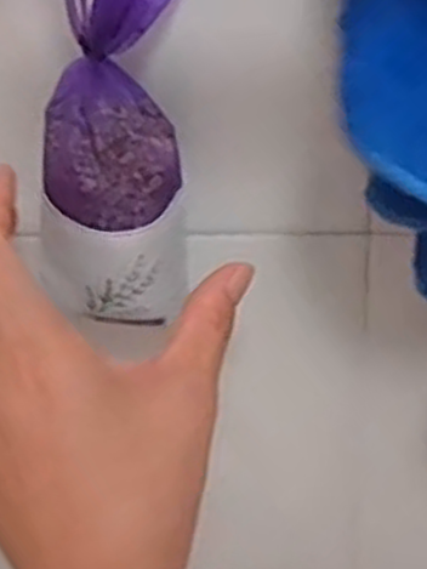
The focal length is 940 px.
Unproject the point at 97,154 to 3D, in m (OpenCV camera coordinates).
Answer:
(-0.038, -0.043, 0.309)

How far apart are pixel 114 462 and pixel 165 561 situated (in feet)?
0.107

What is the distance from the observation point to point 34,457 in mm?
289

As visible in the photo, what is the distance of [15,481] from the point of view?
29.3 centimetres

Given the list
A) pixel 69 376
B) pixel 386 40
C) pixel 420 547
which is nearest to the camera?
pixel 386 40

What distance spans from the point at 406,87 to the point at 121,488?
5.75 inches

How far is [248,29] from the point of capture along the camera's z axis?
32.3 cm

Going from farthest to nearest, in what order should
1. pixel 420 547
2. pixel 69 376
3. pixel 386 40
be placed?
pixel 420 547, pixel 69 376, pixel 386 40

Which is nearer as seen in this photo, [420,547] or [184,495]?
[184,495]

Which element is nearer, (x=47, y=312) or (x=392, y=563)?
(x=47, y=312)

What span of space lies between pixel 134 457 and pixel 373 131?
0.123 m

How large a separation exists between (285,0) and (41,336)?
0.454 feet

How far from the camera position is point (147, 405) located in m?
0.304

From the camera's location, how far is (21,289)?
29.9 centimetres

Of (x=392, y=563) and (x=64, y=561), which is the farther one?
(x=392, y=563)

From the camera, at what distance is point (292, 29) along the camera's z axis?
12.69 inches

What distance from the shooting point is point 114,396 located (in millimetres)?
299

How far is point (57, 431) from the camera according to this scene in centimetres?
28.9

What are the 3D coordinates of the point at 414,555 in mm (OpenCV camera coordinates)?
(106, 142, 510)

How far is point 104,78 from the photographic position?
30.5cm

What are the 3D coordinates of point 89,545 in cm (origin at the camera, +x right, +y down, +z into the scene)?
(-3.7, 7.6, 28.3)
